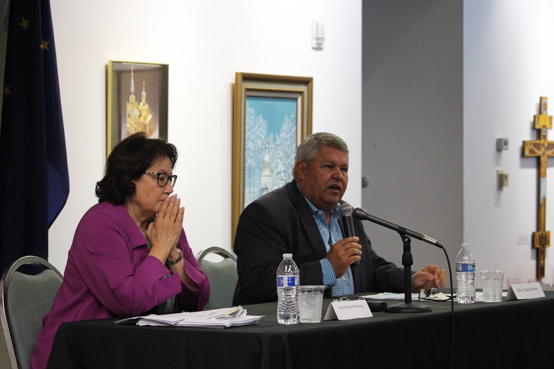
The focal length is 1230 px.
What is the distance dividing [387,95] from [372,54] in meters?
0.47

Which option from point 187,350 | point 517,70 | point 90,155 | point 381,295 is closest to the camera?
point 187,350

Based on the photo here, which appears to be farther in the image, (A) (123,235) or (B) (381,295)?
(B) (381,295)

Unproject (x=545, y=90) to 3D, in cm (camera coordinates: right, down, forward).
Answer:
(268, -94, 1228)

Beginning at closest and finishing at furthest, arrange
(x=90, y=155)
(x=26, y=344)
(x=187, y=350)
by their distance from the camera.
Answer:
(x=187, y=350) → (x=26, y=344) → (x=90, y=155)

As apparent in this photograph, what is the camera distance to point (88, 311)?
4.04 m

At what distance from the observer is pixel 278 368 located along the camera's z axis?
3086mm

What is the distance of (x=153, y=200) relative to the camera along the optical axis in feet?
14.3

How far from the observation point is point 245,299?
5.44 metres

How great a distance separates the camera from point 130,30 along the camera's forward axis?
23.8 feet

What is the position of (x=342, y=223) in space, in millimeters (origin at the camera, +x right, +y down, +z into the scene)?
(316, 188, 5980)

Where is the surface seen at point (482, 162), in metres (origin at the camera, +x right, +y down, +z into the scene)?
(1.83, -0.20, 11.00)

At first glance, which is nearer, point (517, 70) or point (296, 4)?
point (296, 4)

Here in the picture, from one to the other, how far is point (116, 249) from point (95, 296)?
0.64 feet

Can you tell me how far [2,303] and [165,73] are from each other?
355 cm

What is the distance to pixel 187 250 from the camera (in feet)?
16.2

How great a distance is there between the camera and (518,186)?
460 inches

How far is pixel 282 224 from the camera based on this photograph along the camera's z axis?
18.1ft

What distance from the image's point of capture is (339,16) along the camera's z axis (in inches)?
334

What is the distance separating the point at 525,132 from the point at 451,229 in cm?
149

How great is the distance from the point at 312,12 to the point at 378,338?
4933 mm

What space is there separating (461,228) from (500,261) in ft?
2.78
